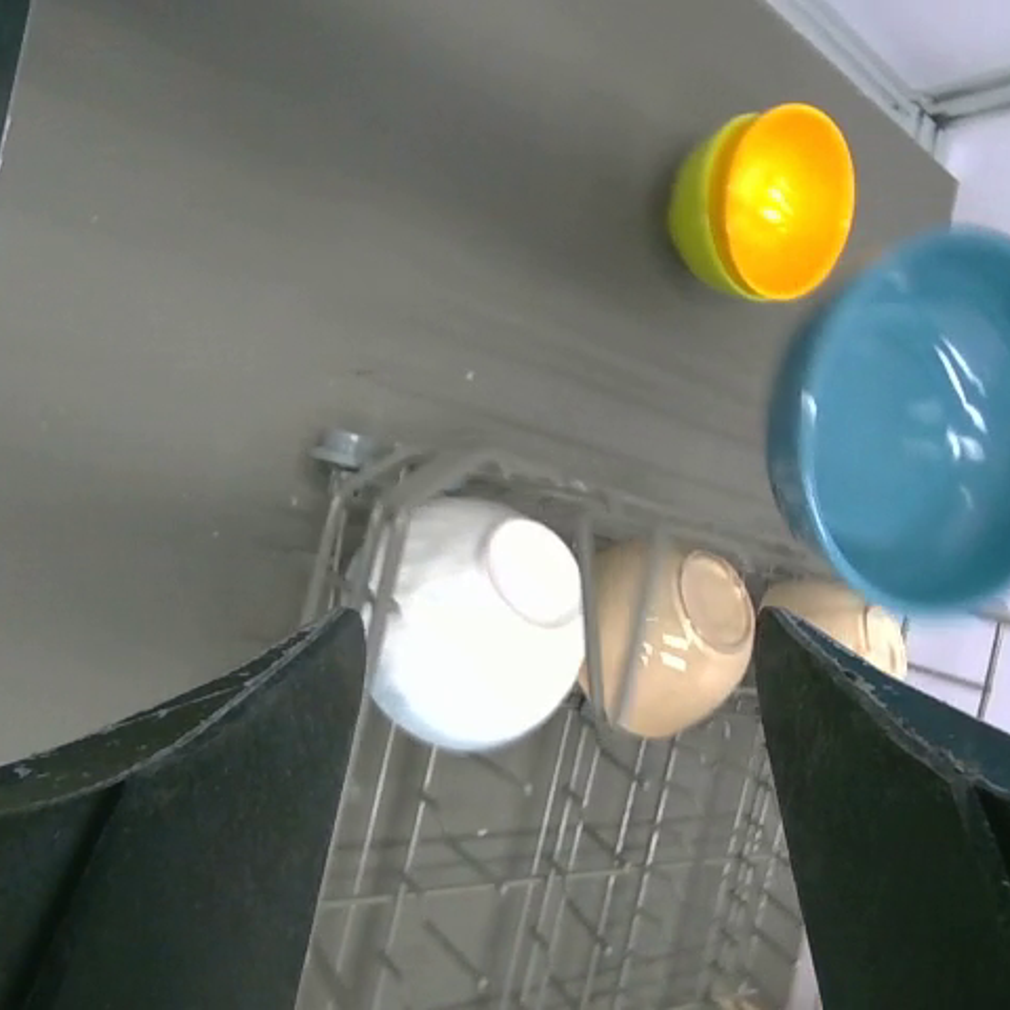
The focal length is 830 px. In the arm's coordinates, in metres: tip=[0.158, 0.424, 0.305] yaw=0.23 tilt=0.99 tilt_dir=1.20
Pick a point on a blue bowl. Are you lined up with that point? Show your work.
Blue bowl: pixel (931, 419)
Where the gripper would land if it went straight down: (137, 497)
Gap right in the picture ≈ 0.187 m
Gap up in the picture ≈ 0.037 m
Picture right, in the arm's axes = (cos(yaw), sin(yaw)) = (cos(0.23), sin(0.23)) = (0.974, 0.228)
Picture up, in the arm's axes = (-sin(yaw), cos(yaw)) = (-0.228, 0.974)
Move = gap right × picture right + gap up × picture up = 0.187 × (0.974, 0.228) + 0.037 × (-0.228, 0.974) = (0.174, 0.079) m
Goal = tip + move = (0.158, 0.424) + (0.174, 0.079) = (0.332, 0.503) m
Length of the move = √(0.174² + 0.079²) = 0.191 m
Lined up (within 0.02 m)? 0.191 ≥ 0.02, so no
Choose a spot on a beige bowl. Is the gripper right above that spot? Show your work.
Beige bowl: pixel (693, 651)
Where the gripper would land if it went straight down: (137, 497)
Gap right in the picture ≈ 0.222 m
Gap up in the picture ≈ -0.081 m
Picture right, in the arm's axes = (cos(yaw), sin(yaw)) = (cos(0.23), sin(0.23)) = (0.974, 0.228)
Picture up, in the arm's axes = (-sin(yaw), cos(yaw)) = (-0.228, 0.974)
Move = gap right × picture right + gap up × picture up = 0.222 × (0.974, 0.228) + (-0.081) × (-0.228, 0.974) = (0.235, -0.028) m
Goal = tip + move = (0.158, 0.424) + (0.235, -0.028) = (0.393, 0.396) m
Length of the move = √(0.235² + (-0.028)²) = 0.237 m
Lined up (within 0.02 m)? 0.237 ≥ 0.02, so no
